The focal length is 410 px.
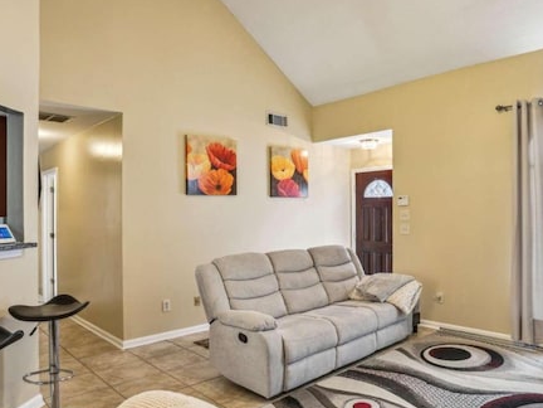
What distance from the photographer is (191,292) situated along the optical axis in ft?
15.2

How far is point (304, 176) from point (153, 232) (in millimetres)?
2267

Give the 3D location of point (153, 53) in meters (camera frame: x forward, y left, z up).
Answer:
(4.44, 1.20, 1.55)

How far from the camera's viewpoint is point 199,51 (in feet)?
15.7

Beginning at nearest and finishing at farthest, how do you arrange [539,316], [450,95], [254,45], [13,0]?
[13,0]
[539,316]
[450,95]
[254,45]

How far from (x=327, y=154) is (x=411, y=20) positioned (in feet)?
7.98

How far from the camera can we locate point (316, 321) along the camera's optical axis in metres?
3.17

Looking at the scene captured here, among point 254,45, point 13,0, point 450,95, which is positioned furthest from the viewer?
point 254,45

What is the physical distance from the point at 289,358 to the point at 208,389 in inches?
27.7

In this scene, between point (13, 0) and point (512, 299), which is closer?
point (13, 0)

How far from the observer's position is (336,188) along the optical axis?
623 cm

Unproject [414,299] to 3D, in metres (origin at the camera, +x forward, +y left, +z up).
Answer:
(3.87, -1.42, -0.95)

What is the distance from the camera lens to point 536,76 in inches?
146

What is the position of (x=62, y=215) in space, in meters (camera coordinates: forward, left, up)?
(5.78, 2.78, -0.17)

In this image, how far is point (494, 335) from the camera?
388 centimetres

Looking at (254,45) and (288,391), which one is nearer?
(288,391)

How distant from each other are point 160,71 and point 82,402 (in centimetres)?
317

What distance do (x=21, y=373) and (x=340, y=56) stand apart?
14.2ft

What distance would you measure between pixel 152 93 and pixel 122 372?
2.71m

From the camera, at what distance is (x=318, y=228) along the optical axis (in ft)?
19.4

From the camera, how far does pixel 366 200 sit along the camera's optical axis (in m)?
6.25

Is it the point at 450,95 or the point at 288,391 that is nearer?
the point at 288,391

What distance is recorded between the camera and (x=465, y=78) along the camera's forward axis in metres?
4.23
